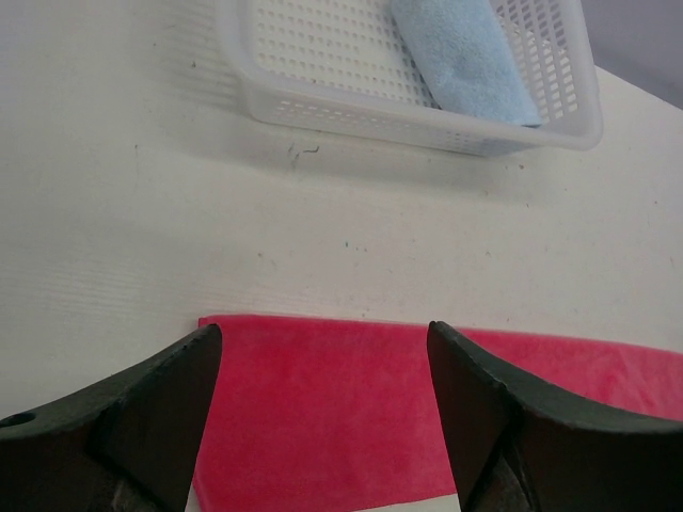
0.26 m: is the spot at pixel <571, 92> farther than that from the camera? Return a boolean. True
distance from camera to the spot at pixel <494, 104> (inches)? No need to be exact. Maybe 15 in.
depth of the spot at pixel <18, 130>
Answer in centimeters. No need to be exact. The depth is 29 cm.
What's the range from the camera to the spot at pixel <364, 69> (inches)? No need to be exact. Depth: 16 in.
